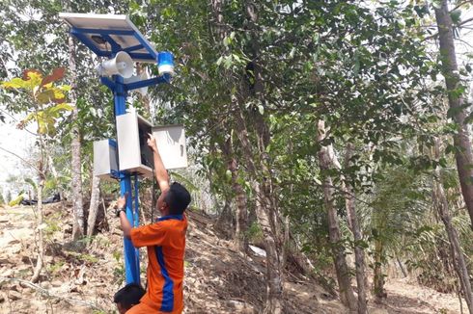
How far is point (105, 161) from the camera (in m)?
3.258
